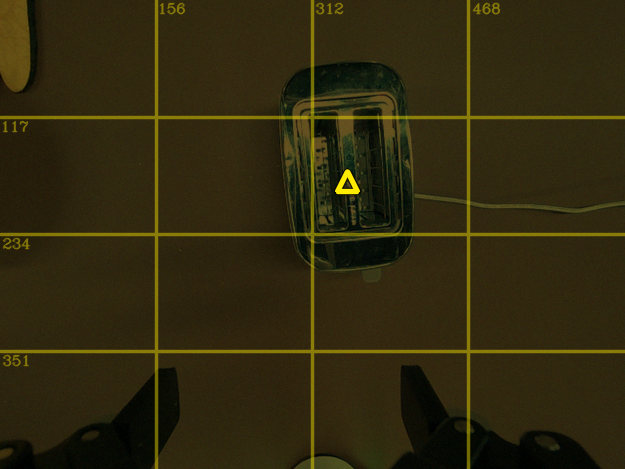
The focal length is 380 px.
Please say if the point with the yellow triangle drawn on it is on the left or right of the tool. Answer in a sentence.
That's right.
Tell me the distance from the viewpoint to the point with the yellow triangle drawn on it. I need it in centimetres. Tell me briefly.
Roughly 44.9 centimeters.
